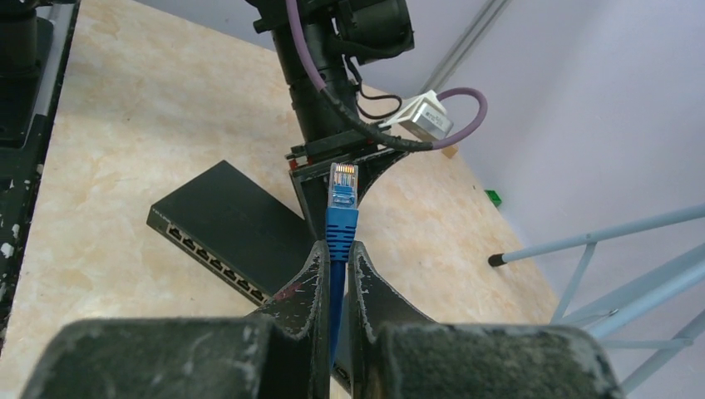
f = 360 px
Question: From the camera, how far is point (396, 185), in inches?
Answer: 22.8 inches

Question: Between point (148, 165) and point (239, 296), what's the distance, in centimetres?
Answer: 16.1 centimetres

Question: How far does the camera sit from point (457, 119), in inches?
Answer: 34.0 inches

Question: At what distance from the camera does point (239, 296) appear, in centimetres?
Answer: 31.3 centimetres

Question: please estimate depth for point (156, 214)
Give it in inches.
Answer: 11.8 inches

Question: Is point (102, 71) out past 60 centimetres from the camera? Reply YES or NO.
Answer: NO

